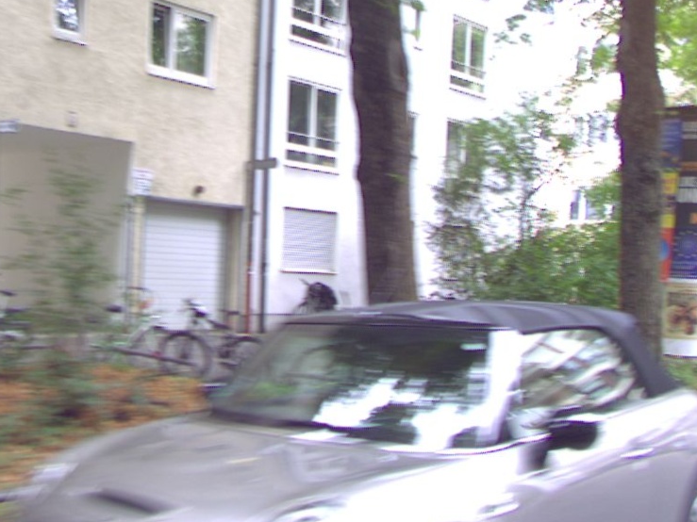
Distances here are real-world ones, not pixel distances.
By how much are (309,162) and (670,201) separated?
9.05 m

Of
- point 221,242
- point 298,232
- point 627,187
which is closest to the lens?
point 627,187

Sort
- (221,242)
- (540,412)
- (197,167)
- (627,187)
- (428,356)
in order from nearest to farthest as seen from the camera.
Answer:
(540,412) < (428,356) < (627,187) < (197,167) < (221,242)

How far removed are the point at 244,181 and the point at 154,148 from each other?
2544 millimetres

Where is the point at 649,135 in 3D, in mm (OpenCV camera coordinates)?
(3880, -1606, 13709)

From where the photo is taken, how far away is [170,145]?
1772 centimetres

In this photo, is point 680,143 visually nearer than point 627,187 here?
No

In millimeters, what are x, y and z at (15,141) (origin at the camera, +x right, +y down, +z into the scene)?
(-6584, -2320, 17864)

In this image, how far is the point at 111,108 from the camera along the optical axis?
54.3ft

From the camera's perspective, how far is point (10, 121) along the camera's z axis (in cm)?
1431

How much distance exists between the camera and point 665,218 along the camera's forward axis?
52.6 ft

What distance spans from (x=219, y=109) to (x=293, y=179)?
8.68ft

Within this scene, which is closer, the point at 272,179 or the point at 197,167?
the point at 197,167

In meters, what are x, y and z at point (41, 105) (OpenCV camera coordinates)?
(-5.15, -2.56, 15.27)

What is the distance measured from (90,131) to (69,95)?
0.74 m

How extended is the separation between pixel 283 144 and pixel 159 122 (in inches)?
140

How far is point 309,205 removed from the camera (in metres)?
21.2

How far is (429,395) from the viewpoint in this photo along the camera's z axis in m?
4.85

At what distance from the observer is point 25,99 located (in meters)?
15.0

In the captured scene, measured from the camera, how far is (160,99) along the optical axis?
1748 centimetres

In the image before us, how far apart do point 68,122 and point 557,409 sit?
13.0 m

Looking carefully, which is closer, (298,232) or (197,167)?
(197,167)

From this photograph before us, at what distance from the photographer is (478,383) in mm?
5466
